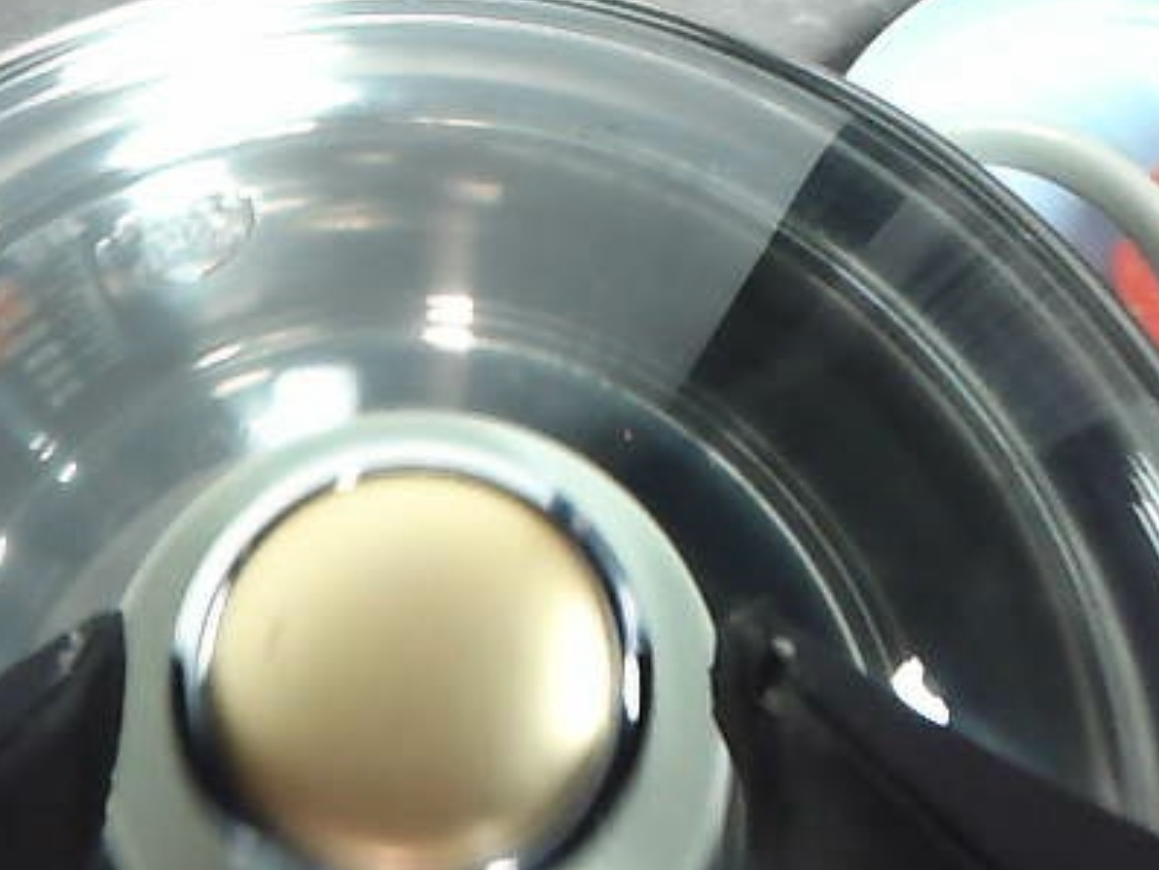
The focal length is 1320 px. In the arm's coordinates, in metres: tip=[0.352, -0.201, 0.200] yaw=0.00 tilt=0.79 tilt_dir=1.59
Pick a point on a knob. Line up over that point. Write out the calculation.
Knob: at (410, 661)
Spot straight below the gripper: (424, 652)
Gap right in the image ≈ -0.001 m
Gap up in the image ≈ -0.002 m
Image right, in the arm's axes = (cos(yaw), sin(yaw)) = (cos(0.00), sin(0.00)) = (1.000, 0.000)
Image up, in the arm's axes = (-sin(yaw), cos(yaw)) = (0.000, 1.000)
Move = gap right × image right + gap up × image up = -0.001 × (1.000, 0.000) + (-0.002) × (0.000, 1.000) = (-0.001, -0.002) m
New position = tip + move = (0.352, -0.201) + (-0.001, -0.002) = (0.351, -0.203) m
Distance to move = √((-0.001)² + (-0.002)²) = 0.002 m
Lined up to begin with (within 0.02 m)? 0.002 < 0.02, so yes
